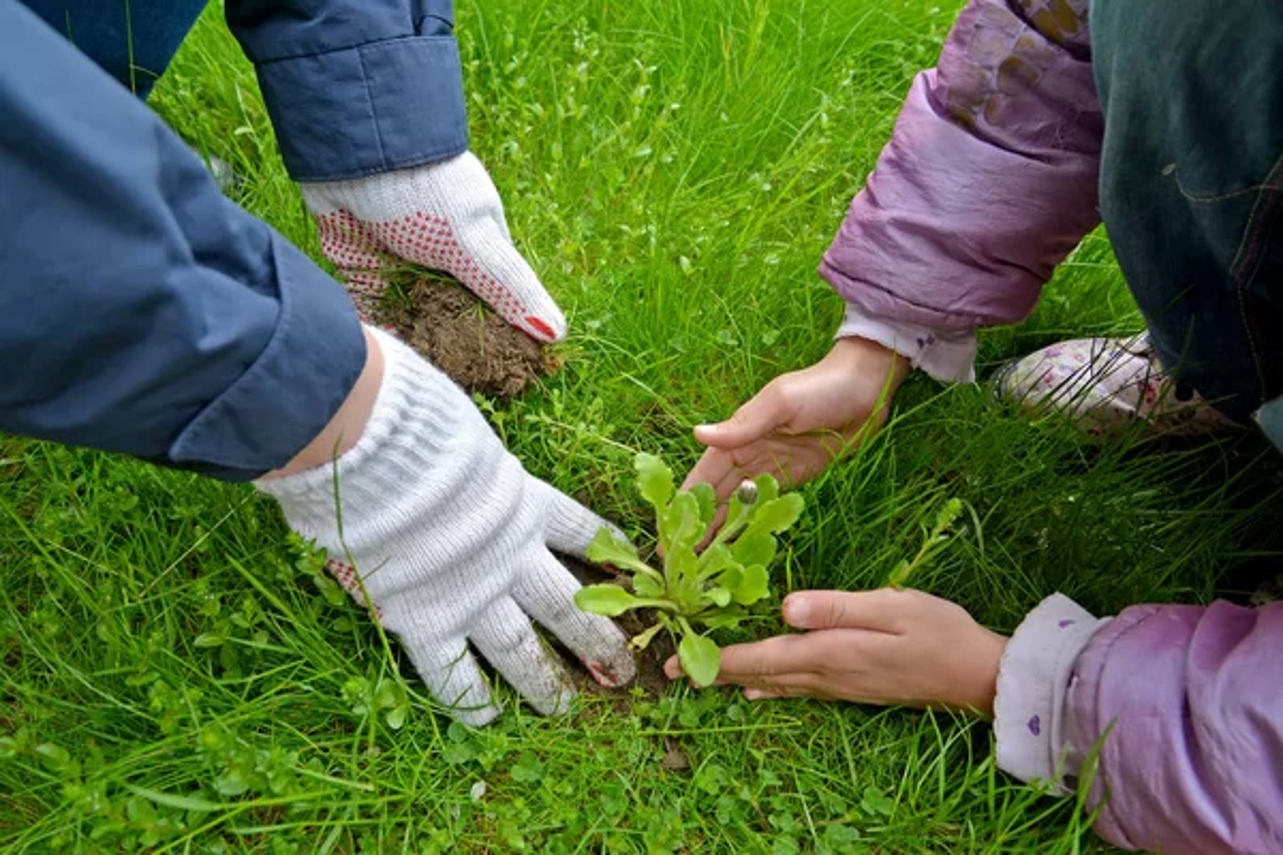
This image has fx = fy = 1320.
<question>Depth of the pink shoe at pixel (1106,390) from the viewer (inches)?</question>
<answer>32.6 inches.</answer>
<question>Of the clump of dirt at pixel (467,338) and the white knitted glove at pixel (454,543), which one is farther from the camera?</question>
<answer>The clump of dirt.</answer>
<question>Find the distance between the spot at (676,411) and the camera. Answer in inches.</question>
<answer>29.3 inches.</answer>
<question>Between the pink shoe at pixel (1106,390) and the white knitted glove at pixel (454,543), what's the distance (inches)?</question>
<answer>17.6 inches.</answer>
<question>Depth to the spot at (398,430), please. Answer in inches.</question>
<answer>22.4 inches.</answer>
<question>Which is closer to where the photo was taken from, the spot at (537,125) or the spot at (822,531)?</question>
<answer>The spot at (822,531).</answer>
